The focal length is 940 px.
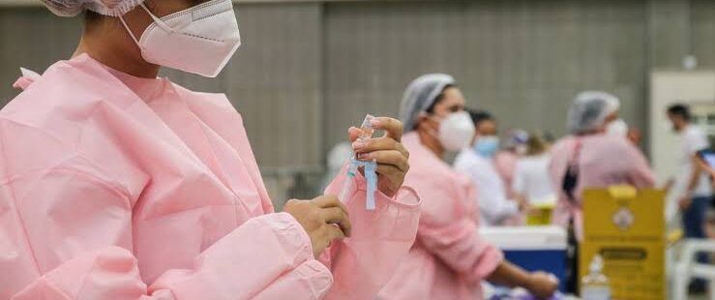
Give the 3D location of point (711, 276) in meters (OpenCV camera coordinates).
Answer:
(2.25, 0.80, 5.98)

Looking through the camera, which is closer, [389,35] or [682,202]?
[682,202]

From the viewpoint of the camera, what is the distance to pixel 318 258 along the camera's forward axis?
149 cm

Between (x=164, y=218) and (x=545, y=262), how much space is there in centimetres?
357

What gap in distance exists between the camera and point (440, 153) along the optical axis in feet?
11.9

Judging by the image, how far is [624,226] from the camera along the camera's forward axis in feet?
16.9

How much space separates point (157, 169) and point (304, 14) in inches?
496

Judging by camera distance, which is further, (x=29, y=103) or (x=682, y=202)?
(x=682, y=202)

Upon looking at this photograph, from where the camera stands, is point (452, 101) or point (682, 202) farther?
point (682, 202)

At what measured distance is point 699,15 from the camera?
13.4m

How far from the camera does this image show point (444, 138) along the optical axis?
352cm

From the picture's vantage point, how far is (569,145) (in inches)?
243

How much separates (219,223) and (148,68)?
263mm

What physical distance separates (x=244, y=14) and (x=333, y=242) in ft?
32.9

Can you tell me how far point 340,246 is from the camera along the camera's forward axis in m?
1.59

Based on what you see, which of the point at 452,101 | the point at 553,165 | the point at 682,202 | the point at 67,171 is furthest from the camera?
the point at 682,202

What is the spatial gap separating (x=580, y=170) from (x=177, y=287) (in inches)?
198

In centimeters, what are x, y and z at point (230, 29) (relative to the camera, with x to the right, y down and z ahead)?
(-19, -18, 139)

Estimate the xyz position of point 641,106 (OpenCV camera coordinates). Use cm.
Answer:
(413, -62, 1362)

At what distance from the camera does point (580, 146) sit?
19.9ft

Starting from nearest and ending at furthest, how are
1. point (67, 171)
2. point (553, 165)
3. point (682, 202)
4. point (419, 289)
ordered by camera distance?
point (67, 171) → point (419, 289) → point (553, 165) → point (682, 202)

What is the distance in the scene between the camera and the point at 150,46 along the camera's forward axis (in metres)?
1.32

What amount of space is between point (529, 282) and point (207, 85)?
1.37m
